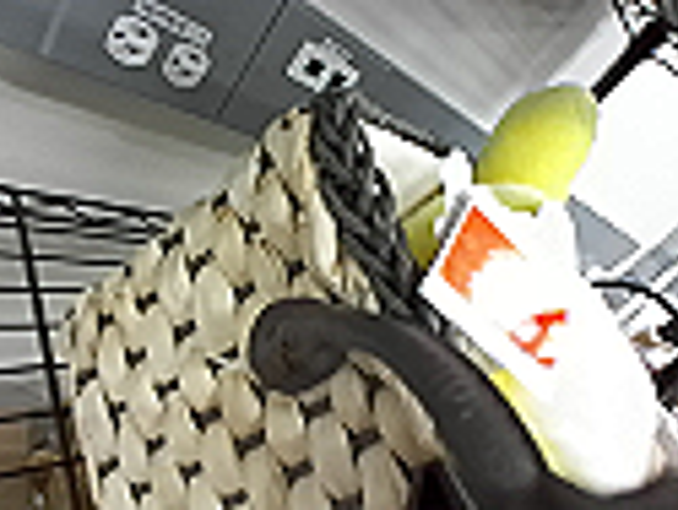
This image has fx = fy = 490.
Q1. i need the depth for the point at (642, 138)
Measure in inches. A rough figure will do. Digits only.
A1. 34

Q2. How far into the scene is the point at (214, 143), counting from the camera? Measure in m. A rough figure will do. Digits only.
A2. 0.51

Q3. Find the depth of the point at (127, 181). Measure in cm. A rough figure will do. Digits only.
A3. 49

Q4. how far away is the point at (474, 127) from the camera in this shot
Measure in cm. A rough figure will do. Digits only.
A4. 61

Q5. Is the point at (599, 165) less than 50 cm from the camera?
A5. no

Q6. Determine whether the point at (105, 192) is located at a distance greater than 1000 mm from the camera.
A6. no

